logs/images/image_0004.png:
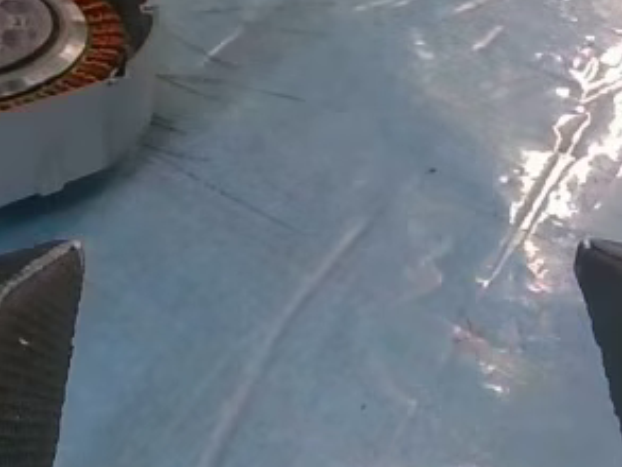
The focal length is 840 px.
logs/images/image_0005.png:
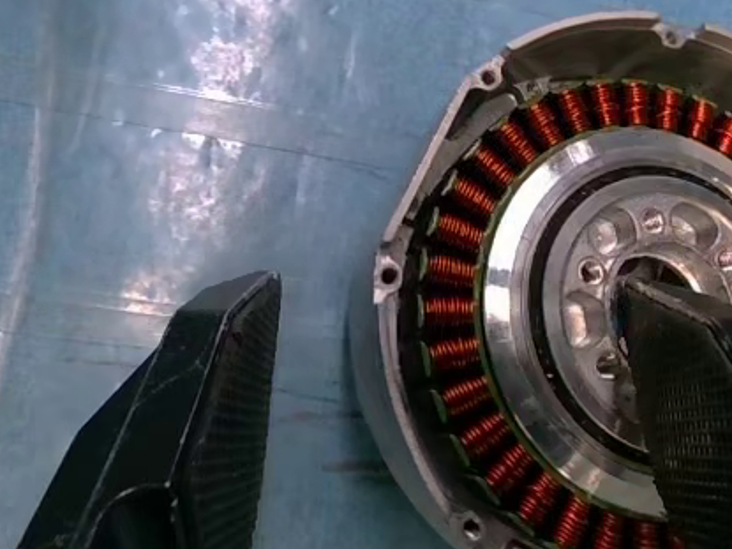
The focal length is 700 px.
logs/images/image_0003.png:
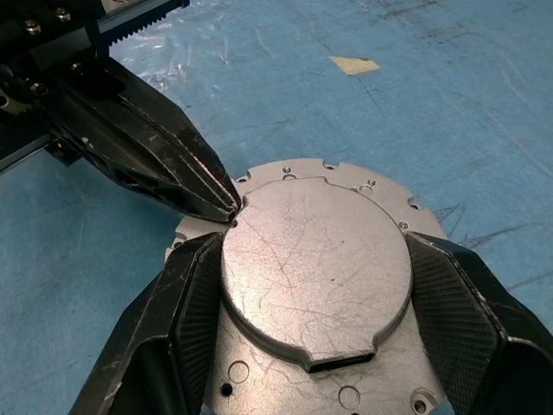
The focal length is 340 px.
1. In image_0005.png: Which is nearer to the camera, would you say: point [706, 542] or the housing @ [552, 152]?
point [706, 542]
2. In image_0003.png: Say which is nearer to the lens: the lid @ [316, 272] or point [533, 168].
lid @ [316, 272]
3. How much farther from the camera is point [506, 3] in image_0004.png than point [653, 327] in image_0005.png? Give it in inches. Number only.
8.1
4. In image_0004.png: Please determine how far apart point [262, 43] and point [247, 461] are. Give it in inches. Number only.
5.7
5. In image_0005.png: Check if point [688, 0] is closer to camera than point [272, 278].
no
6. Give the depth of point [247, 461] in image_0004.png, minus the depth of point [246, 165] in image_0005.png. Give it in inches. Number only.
1.2
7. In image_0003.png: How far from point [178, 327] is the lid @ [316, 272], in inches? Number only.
1.5
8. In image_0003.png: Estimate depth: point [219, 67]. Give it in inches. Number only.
9.3
